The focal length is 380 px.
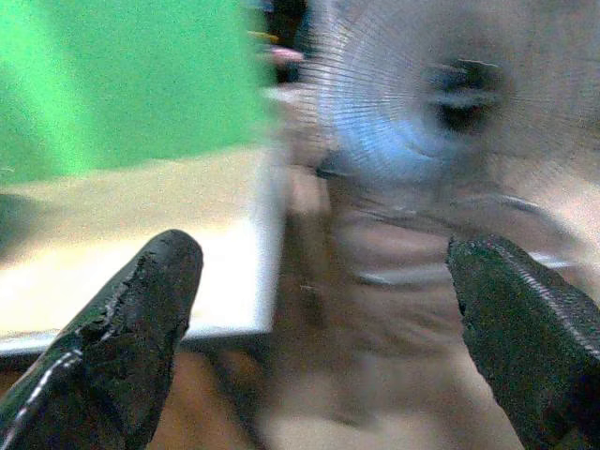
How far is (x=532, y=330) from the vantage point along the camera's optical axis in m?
0.068

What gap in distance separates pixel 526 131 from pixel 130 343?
0.631 meters

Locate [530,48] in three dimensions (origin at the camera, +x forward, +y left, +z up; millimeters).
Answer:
(511, -309, 234)

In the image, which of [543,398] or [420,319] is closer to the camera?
[543,398]

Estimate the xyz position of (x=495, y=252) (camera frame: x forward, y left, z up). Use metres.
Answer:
(0.077, -0.039, -0.006)

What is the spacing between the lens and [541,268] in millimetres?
72

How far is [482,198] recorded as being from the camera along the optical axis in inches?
32.25

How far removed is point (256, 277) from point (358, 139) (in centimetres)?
34.5

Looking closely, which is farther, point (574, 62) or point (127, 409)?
point (574, 62)

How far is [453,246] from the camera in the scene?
0.309 ft

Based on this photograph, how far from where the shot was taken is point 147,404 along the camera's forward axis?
6.8cm

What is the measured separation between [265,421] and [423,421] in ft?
1.164

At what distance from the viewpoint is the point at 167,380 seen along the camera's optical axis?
71mm

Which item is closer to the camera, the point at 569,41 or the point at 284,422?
the point at 569,41

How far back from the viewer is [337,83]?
570mm

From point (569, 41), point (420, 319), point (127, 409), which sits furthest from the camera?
point (420, 319)

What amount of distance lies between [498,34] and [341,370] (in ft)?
2.612

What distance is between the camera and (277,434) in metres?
0.854

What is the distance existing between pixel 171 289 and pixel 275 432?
0.907 meters

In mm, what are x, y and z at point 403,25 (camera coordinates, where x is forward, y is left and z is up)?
(524, -142, 271)

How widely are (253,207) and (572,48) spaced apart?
465mm

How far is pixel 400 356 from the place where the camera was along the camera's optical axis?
97.0cm

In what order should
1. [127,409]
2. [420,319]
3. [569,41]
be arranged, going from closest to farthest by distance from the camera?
[127,409], [569,41], [420,319]
